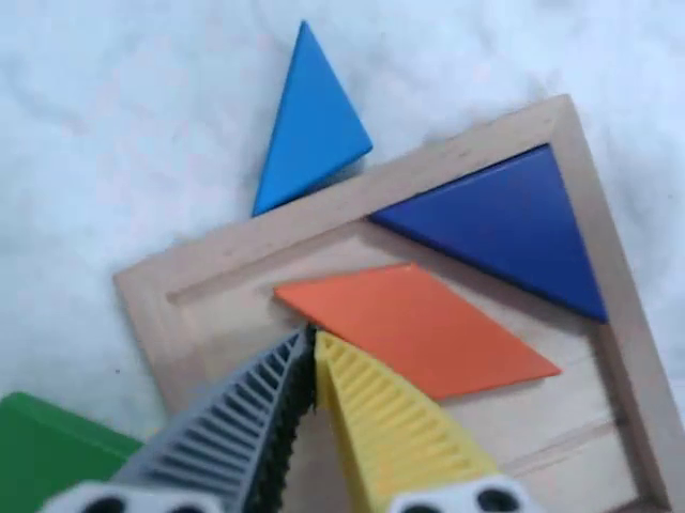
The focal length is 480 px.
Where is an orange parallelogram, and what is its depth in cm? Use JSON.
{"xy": [417, 325], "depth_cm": 11.9}
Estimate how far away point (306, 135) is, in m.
0.115
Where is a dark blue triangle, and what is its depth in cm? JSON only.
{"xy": [503, 224], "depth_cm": 12.0}
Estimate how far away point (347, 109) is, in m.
0.116
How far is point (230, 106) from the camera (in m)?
0.124
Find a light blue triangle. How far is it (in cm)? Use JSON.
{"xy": [310, 123], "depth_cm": 11.5}
